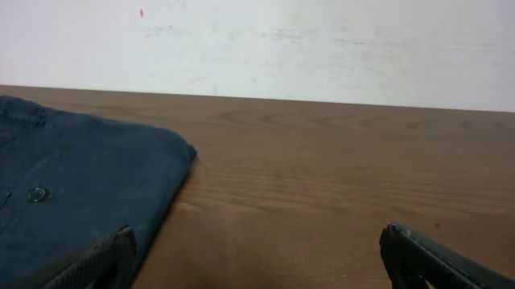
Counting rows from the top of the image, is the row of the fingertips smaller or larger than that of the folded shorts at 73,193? Larger
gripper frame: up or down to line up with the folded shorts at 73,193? down
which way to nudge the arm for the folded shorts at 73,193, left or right left
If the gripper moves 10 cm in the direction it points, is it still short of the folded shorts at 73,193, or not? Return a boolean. True
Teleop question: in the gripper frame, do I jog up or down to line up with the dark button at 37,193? down
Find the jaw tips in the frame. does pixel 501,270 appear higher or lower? Lower
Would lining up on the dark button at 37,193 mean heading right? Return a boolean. False
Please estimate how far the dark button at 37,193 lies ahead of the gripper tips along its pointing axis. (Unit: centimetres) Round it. 13
